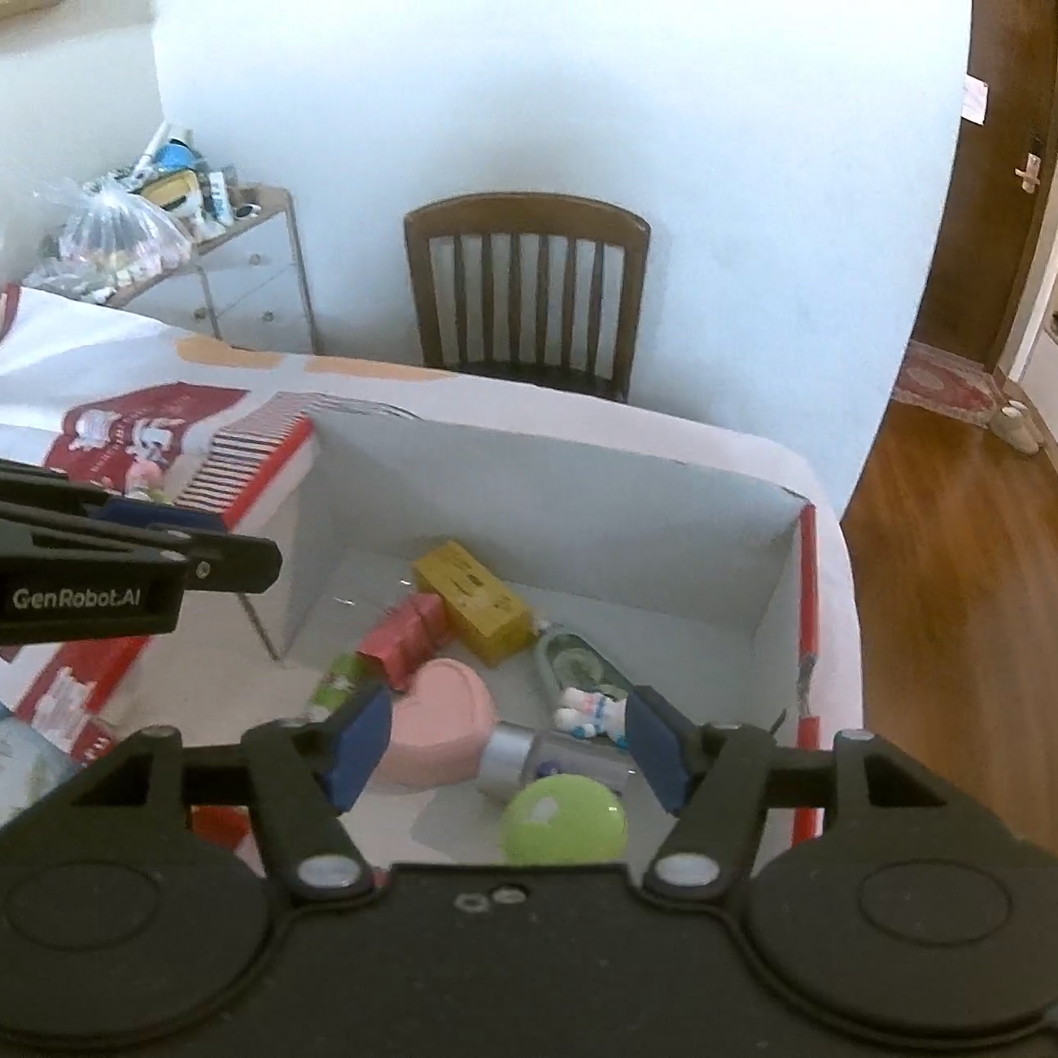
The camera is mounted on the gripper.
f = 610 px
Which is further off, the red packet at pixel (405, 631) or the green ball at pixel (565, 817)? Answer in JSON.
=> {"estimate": "red packet"}
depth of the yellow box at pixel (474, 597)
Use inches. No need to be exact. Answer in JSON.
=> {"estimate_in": 13}
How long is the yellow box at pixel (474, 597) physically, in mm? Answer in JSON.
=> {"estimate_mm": 81}
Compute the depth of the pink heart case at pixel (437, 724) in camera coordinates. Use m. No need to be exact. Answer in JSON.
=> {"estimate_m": 0.29}
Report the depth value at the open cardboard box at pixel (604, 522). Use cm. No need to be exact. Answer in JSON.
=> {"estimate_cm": 33}
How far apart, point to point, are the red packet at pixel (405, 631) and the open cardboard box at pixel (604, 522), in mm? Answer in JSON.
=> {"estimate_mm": 123}
